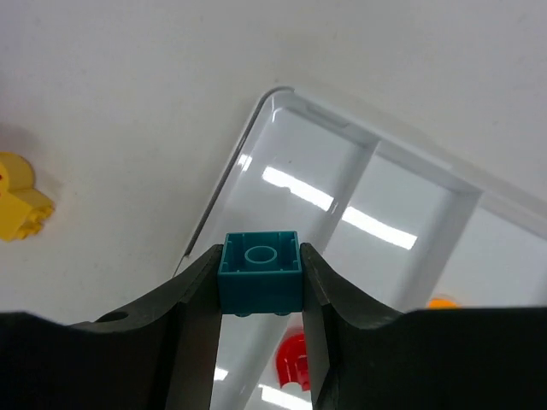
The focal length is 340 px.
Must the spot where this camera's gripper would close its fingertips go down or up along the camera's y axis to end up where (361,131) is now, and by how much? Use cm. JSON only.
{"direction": "up", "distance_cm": 7.0}

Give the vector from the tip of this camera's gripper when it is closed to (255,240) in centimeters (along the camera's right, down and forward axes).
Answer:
(-0.3, -0.5, -0.3)

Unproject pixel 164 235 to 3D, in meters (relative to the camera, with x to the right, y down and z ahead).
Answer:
(-0.087, 0.022, 0.266)

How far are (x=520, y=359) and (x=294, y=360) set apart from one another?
0.237 m

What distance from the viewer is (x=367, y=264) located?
259 mm

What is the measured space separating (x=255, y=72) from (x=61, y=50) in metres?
0.154

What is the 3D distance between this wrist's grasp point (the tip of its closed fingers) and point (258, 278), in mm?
29

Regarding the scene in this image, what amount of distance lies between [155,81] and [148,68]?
0.011m

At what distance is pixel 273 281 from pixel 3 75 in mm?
288

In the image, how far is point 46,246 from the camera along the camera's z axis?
0.267m

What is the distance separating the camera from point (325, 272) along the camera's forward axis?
0.352ft

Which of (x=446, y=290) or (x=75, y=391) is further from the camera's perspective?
(x=446, y=290)

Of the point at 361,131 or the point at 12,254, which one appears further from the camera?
the point at 12,254

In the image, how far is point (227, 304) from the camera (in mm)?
125

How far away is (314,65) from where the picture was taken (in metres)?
0.260

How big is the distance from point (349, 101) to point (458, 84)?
0.085 m

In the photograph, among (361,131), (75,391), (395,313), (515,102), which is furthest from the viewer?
(515,102)

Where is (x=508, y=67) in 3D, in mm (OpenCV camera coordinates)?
(179, -108, 257)

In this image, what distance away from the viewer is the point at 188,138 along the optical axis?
263mm

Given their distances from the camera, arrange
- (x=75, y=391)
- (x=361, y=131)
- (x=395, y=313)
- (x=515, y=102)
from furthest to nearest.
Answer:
1. (x=515, y=102)
2. (x=361, y=131)
3. (x=395, y=313)
4. (x=75, y=391)

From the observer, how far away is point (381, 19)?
0.844 feet

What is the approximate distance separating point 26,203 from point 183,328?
0.224 metres

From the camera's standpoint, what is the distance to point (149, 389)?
0.204 feet

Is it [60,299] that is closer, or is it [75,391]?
[75,391]

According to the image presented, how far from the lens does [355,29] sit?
25.8cm

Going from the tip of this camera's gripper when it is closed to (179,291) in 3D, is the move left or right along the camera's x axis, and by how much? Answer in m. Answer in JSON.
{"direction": "left", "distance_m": 0.021}

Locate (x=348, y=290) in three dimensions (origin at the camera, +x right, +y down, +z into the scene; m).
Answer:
(0.020, 0.022, 0.091)
